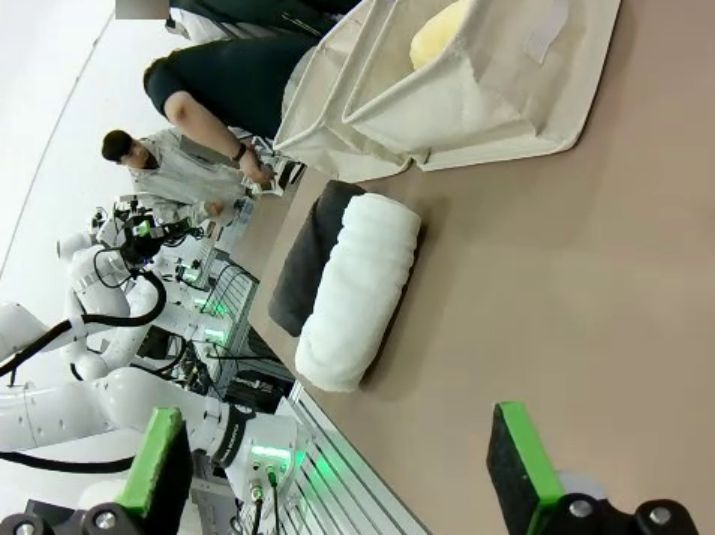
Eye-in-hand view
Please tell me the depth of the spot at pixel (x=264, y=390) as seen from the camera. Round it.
215 centimetres.
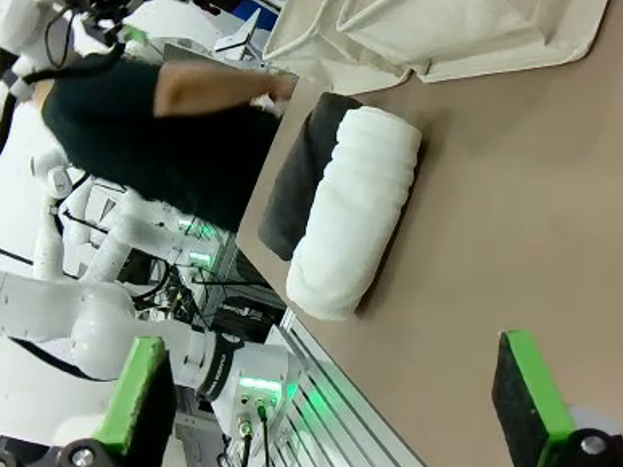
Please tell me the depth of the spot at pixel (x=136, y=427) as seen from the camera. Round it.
11 centimetres.
